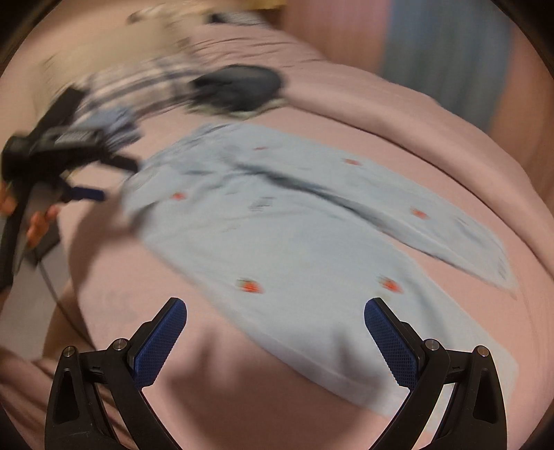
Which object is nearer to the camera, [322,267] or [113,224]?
[322,267]

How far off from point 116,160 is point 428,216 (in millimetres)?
389

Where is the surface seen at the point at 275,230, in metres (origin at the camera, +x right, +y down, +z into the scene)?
(-0.001, -0.007, 0.226)

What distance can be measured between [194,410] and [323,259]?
0.177 meters

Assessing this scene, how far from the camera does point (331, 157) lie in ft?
1.126

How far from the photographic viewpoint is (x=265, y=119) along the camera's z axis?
47.0 centimetres

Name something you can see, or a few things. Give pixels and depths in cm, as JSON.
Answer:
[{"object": "dark garment", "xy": [238, 88], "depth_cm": 43.5}]

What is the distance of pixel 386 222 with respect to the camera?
0.236m

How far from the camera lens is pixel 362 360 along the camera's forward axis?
139 mm

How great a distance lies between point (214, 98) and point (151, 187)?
353mm

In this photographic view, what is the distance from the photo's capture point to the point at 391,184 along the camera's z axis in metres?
0.300

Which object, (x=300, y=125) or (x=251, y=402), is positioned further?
(x=300, y=125)

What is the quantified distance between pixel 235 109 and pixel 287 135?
7.42 inches

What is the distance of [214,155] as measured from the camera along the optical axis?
0.338 metres

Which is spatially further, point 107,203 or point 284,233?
point 107,203

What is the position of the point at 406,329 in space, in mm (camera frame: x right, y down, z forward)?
(55, 39, 71)

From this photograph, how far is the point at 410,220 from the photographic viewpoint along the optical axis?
0.805 ft

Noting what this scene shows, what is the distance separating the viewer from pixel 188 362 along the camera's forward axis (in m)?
0.136
